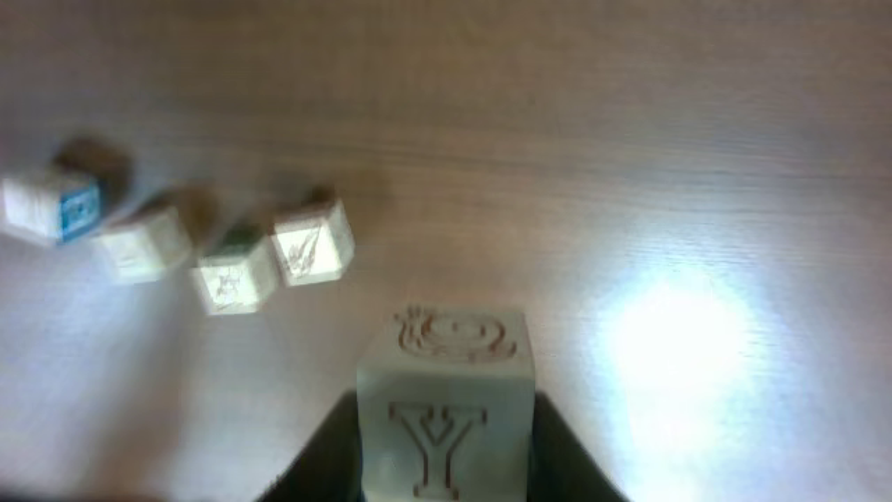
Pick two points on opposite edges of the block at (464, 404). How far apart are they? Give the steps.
Physical size ~ 2.9 cm
Endpoints: (358, 404), (533, 404)
Size in pixels = 533 - 358 = 175 px
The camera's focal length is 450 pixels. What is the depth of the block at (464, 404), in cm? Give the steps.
Depth = focal length * physical size / size in pixels = 450 * 2.9 / 175 = 7.5 cm
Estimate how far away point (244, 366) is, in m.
0.317
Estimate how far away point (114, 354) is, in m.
0.324
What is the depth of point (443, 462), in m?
0.077
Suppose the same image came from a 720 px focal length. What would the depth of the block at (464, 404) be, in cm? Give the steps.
Depth = focal length * physical size / size in pixels = 720 * 2.9 / 175 = 11.9 cm
